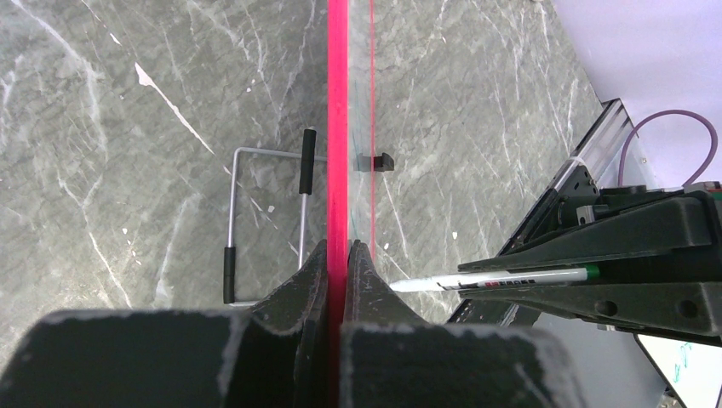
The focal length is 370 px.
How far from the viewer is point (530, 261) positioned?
208mm

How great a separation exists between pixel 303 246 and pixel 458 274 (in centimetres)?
19.4

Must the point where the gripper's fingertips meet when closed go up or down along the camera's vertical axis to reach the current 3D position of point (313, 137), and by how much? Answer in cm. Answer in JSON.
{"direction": "up", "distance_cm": 9.1}

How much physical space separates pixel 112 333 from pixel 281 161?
35.6 cm

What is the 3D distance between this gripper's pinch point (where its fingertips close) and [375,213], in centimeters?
27.9

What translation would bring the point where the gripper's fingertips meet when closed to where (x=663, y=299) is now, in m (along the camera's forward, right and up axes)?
(0.013, 0.142, -0.024)

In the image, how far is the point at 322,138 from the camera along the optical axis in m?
0.402

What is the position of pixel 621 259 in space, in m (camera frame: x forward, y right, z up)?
(0.193, 0.139, -0.028)

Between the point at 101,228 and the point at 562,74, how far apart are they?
685mm

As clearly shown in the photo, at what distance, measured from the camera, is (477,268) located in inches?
8.93

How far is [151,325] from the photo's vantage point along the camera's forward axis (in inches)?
1.32

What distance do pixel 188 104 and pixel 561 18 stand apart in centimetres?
63.4

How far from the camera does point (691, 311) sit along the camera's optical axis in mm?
155

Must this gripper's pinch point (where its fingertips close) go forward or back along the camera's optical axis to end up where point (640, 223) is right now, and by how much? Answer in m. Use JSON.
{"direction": "forward", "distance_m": 0.022}

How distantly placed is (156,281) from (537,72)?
0.605 metres

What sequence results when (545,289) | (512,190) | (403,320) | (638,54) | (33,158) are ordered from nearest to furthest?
(403,320) → (545,289) → (33,158) → (512,190) → (638,54)

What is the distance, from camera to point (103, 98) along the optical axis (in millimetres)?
309

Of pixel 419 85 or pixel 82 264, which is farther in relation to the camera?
pixel 419 85

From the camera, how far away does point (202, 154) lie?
1.127 feet

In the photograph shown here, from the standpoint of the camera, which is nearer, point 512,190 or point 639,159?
point 512,190

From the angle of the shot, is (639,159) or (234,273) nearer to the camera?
(234,273)

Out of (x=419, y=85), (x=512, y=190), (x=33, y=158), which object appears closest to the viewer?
(x=33, y=158)

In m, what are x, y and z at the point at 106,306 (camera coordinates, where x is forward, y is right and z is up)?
(0.302, -0.211, -0.083)

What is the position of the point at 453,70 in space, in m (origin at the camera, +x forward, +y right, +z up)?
(0.499, 0.127, 0.185)

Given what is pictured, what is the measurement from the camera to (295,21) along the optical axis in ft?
1.295

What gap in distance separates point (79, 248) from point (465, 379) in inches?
14.02

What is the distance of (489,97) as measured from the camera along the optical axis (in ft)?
1.737
